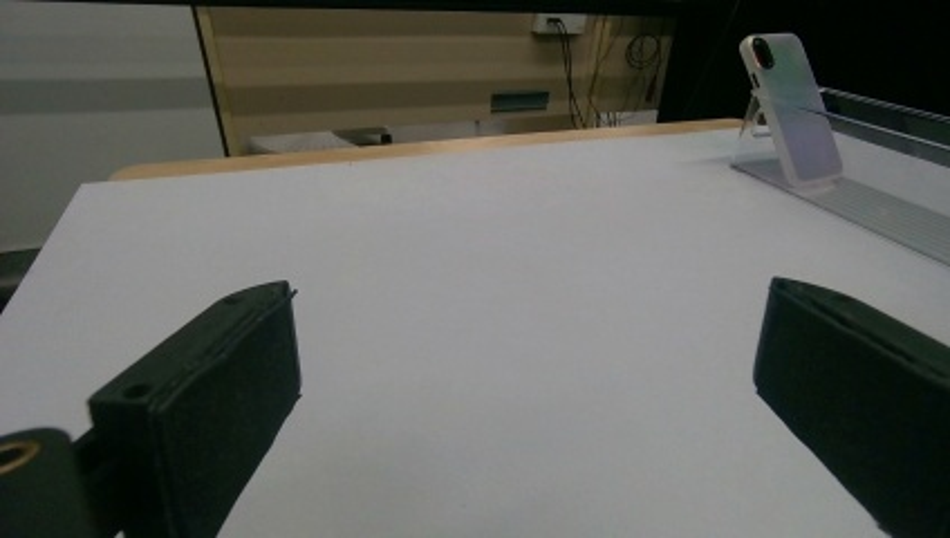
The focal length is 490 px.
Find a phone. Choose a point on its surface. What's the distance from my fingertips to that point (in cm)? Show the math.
Where the fingertips would meet: pixel (516, 301), depth: about 11.4 cm
Phone: pixel (769, 50), depth: about 44.6 cm
Forward = object depth - fingertip depth = 44.6 - 11.4 = 33.2 cm
Right of the fingertips: about 26.3 cm
Down from the fingertips: about -21.0 cm
Total distance = sqrt(forward^2 + right^2 + down^2) = sqrt(33.2^2 + 26.3^2 + (-21.0)^2) = 47.3 cm
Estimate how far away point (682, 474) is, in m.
0.183
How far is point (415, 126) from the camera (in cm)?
151.8
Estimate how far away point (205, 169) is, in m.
0.449
